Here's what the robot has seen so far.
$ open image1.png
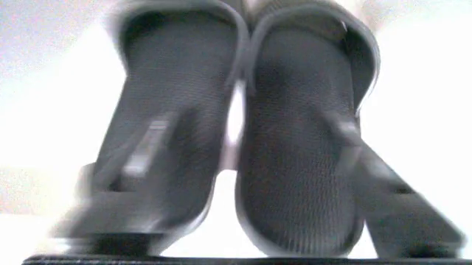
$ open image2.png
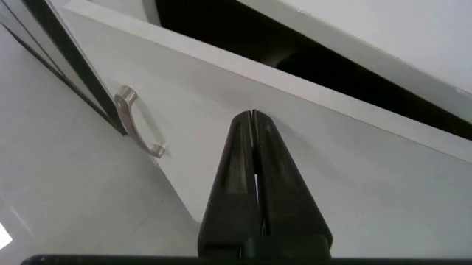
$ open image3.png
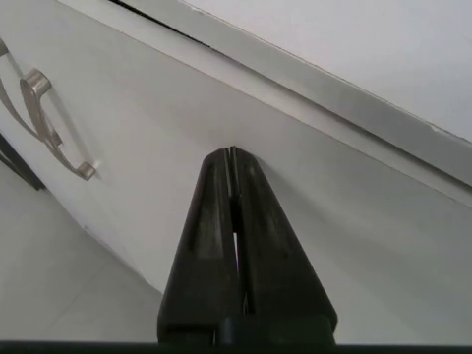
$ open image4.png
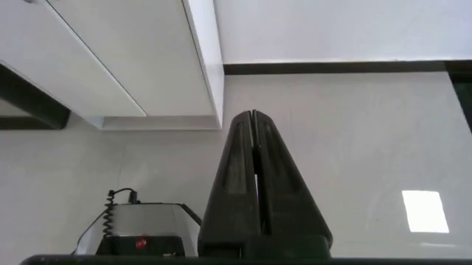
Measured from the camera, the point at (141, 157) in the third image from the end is 95.7 centimetres away.
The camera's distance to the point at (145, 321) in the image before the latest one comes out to 77.7 centimetres.
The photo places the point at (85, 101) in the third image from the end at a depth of 106.3 centimetres.
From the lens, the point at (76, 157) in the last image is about 100.1 centimetres away.
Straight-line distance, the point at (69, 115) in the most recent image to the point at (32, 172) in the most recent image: 27.6 centimetres.
